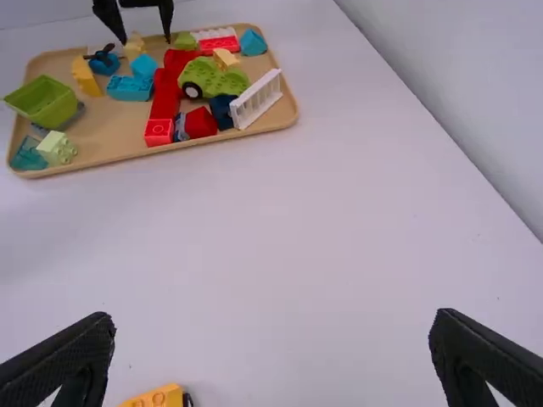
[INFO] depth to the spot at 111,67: 50.8 cm
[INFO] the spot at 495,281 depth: 33.7 cm
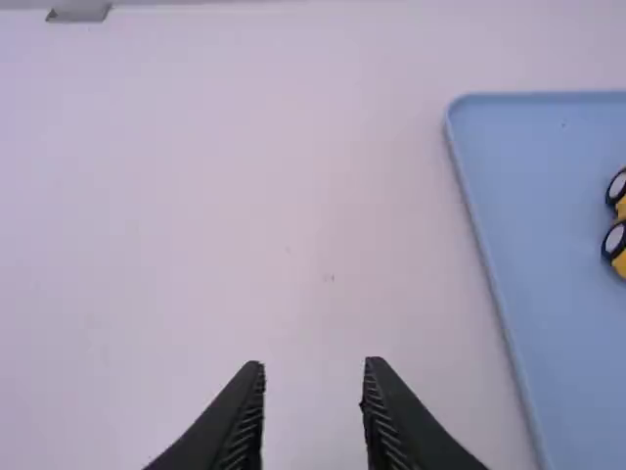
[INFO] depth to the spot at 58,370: 21.8 cm
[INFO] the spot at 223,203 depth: 27.9 cm
